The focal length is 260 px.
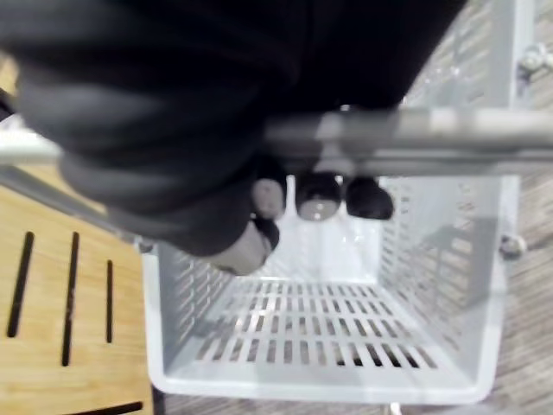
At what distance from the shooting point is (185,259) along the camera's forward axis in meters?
0.247

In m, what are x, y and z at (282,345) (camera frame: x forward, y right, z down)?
(0.253, 0.013, 0.124)

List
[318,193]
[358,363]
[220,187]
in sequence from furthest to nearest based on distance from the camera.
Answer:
[358,363], [318,193], [220,187]

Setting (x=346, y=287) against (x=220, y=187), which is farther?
(x=346, y=287)

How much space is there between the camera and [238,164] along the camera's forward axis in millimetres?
61

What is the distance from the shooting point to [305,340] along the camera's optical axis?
0.260 meters

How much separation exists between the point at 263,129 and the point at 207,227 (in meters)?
0.029

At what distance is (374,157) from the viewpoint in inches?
3.06

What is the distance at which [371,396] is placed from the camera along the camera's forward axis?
0.673 ft

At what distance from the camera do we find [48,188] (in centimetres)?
15.9

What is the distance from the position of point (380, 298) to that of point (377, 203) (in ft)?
0.908

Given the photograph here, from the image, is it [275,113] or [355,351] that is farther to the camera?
[355,351]

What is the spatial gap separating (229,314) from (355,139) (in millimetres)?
275

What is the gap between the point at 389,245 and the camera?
341 millimetres

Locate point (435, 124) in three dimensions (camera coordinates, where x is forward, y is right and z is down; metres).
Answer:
(0.067, 0.043, -0.024)

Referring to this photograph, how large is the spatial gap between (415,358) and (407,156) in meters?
0.229

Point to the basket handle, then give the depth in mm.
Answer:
[432, 143], 69 mm

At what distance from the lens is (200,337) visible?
0.855 feet
